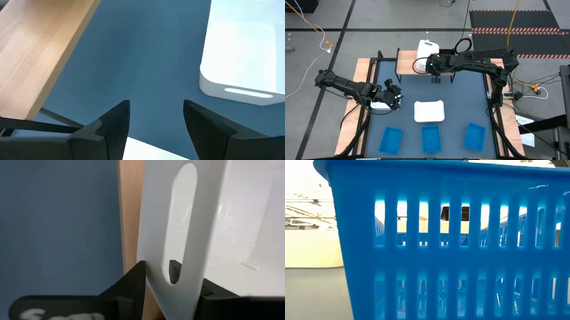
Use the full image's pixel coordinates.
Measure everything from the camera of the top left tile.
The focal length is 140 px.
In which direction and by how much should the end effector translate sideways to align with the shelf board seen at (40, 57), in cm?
15.4 cm left

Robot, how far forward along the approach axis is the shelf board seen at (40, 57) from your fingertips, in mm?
100 mm

